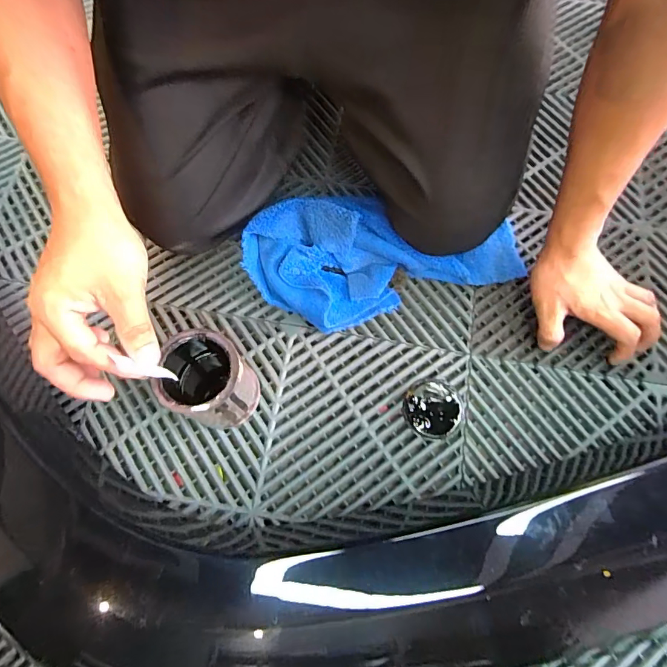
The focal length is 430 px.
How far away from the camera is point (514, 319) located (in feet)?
1.639

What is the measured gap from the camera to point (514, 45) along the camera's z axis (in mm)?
347

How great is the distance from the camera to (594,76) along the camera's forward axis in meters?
0.327

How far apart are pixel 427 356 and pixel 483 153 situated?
21.0cm

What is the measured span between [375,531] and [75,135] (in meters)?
0.421

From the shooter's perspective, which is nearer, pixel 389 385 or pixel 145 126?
pixel 145 126

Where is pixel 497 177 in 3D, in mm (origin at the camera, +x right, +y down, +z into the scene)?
(150, -144, 396)

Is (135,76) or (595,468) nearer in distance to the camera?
(135,76)

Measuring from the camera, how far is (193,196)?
41.6 centimetres

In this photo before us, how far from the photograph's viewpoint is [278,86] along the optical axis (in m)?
0.418

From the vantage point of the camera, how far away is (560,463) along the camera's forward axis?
446 millimetres

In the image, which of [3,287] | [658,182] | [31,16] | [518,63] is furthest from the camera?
[658,182]

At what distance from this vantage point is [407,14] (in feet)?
1.159

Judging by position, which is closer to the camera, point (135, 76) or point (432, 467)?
point (135, 76)

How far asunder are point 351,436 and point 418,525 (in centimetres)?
10.9

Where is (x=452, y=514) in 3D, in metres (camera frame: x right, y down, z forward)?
(0.121, 0.184, 0.440)

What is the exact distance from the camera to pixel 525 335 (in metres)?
0.497

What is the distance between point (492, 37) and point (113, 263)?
13.42 inches

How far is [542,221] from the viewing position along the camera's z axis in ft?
1.744

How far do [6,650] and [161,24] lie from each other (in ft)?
1.720

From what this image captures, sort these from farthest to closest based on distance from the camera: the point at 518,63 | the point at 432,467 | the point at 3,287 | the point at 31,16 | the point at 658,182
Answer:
the point at 658,182 > the point at 3,287 > the point at 432,467 > the point at 518,63 > the point at 31,16

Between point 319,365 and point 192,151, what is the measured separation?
0.804 ft

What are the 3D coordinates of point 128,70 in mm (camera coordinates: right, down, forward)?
(-173, -221, 363)
